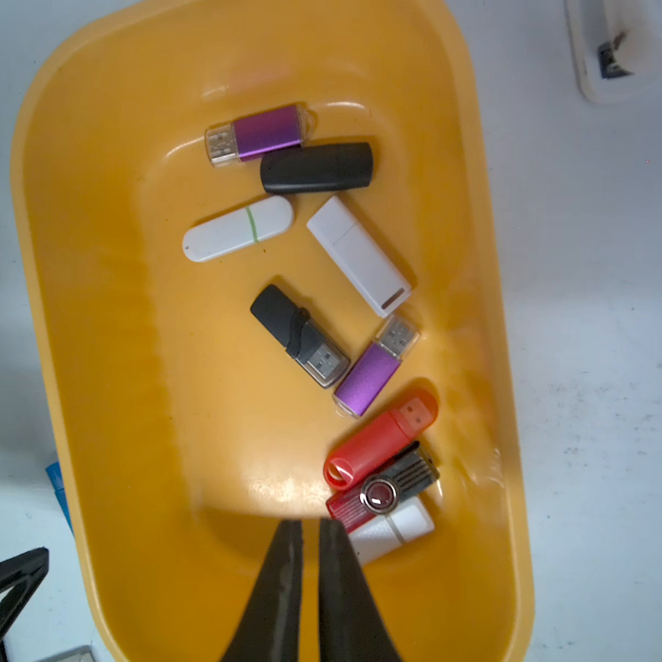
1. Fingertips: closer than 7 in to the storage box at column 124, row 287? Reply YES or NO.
YES
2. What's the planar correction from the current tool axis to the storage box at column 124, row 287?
left 3.4 in, up 0.9 in
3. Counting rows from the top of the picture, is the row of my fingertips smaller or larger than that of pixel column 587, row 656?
smaller
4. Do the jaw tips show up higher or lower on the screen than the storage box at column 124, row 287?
lower
